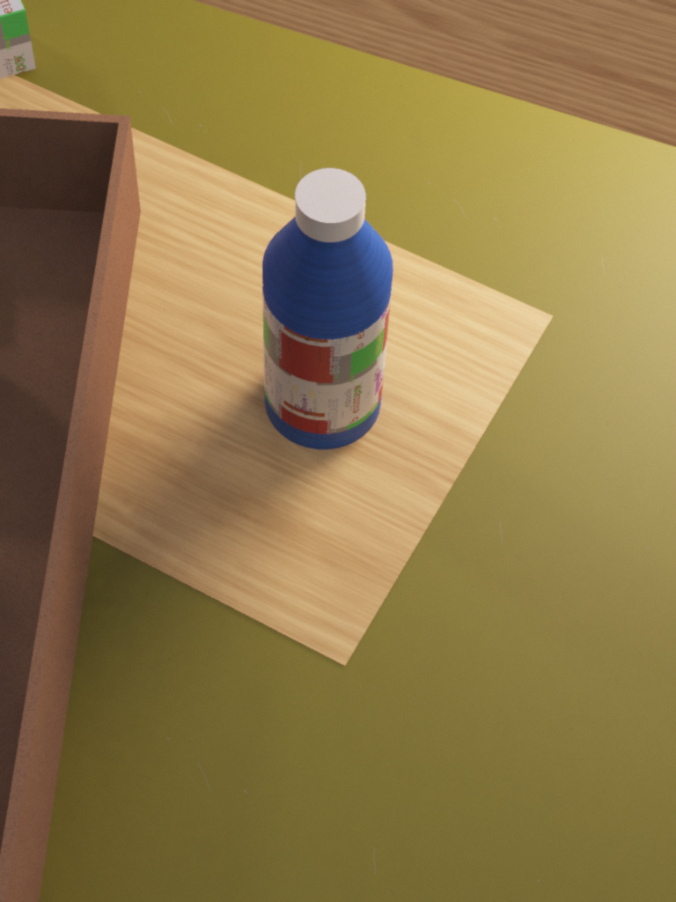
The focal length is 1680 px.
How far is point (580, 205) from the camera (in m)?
0.921
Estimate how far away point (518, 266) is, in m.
0.898
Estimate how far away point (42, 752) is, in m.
0.701
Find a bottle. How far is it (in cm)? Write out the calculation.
Location: (326, 315)
Edges: (262, 308), (389, 308)
Size in the image = 389 - 262 = 127 px
Real size ~ 5.8 cm
Depth = focal length * real size / size in the image = 1680 * 5.8 / 127 = 76.7 cm
